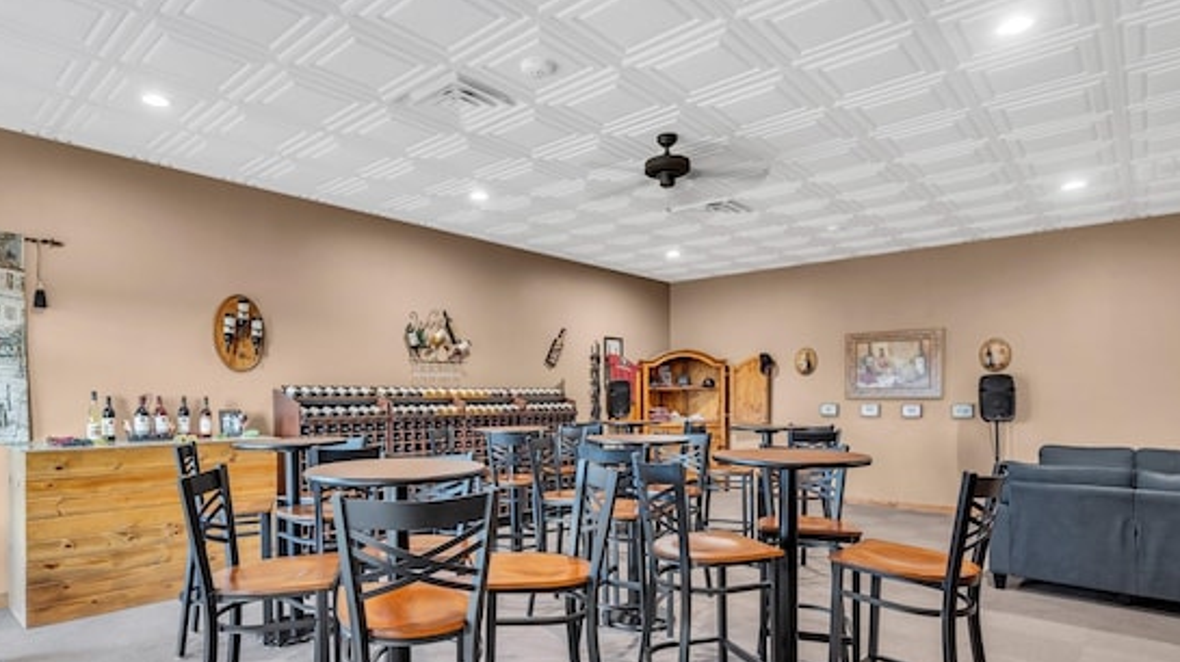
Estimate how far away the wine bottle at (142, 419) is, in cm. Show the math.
Edge pixels: (139, 395), (141, 440)
True size ≈ 31.3 cm
Size in pixels = √((141 - 139)² + (440 - 395)²) = 45 px
Focal length ≈ 700 px
Depth = focal length · true size / size in pixels = 700 · 31.3 / 45 = 486.9 cm
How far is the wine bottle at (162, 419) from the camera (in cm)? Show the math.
Edge pixels: (160, 395), (162, 438)
True size ≈ 30.6 cm
Size in pixels = √((162 - 160)² + (438 - 395)²) = 43 px
Depth = focal length · true size / size in pixels = 700 · 30.6 / 43 = 498.1 cm
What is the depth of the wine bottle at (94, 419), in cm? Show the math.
Edge pixels: (94, 390), (94, 443)
True size ≈ 36.2 cm
Size in pixels = 443 - 390 = 53 px
Depth = focal length · true size / size in pixels = 700 · 36.2 / 53 = 478.1 cm
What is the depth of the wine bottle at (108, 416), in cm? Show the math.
Edge pixels: (106, 395), (108, 442)
True size ≈ 32.5 cm
Size in pixels = √((108 - 106)² + (442 - 395)²) = 47 px
Depth = focal length · true size / size in pixels = 700 · 32.5 / 47 = 484.0 cm
